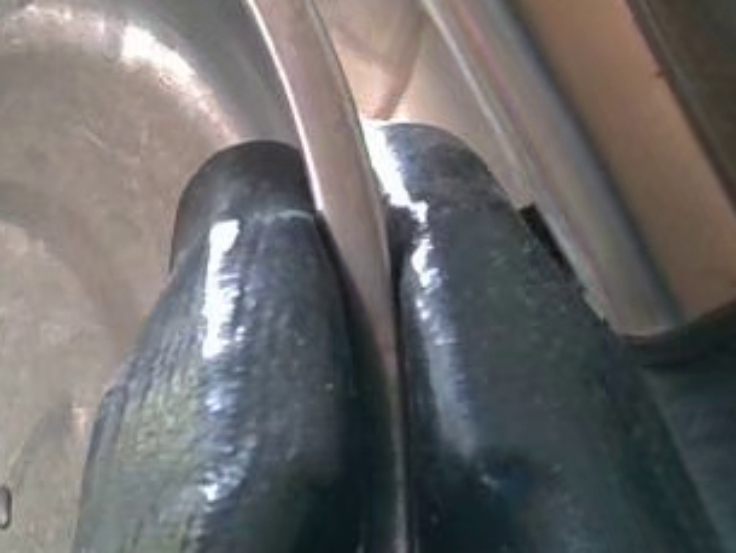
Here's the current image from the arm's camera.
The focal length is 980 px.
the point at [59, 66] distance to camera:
14.0 cm
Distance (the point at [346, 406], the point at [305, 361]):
0.4 cm
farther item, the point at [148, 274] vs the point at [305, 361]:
the point at [148, 274]
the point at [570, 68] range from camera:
28.5 cm
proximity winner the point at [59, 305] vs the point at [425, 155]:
the point at [425, 155]
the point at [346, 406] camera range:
6.1 cm
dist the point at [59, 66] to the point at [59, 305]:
3.6 cm
